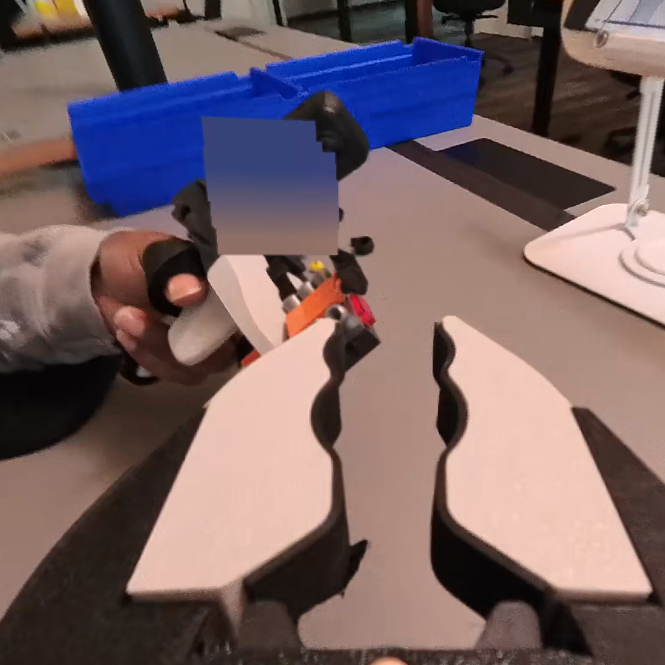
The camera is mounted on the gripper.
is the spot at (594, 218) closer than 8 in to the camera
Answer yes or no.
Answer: No.
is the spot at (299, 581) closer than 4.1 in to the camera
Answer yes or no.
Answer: Yes.
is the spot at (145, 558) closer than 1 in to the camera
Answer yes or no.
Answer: No.
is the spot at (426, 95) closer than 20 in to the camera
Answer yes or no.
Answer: No.
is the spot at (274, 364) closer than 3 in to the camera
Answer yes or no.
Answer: No.
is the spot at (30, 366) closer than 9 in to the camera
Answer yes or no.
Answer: No.
